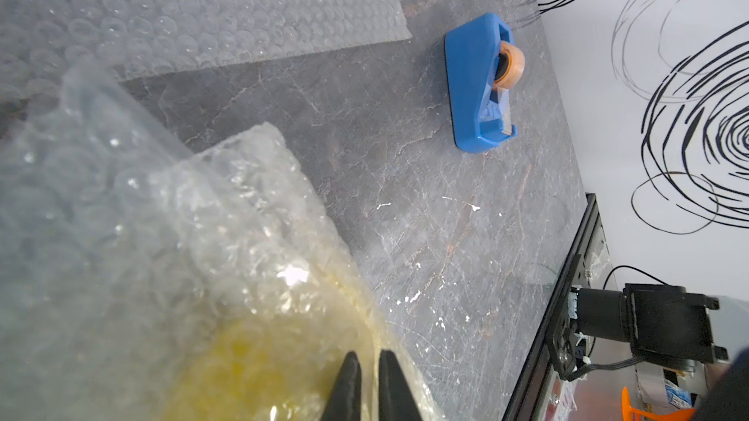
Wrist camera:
Relative to the camera, the tape dispenser sits at a depth of 28.5 cm.
The tape dispenser measures 6.7 cm across.
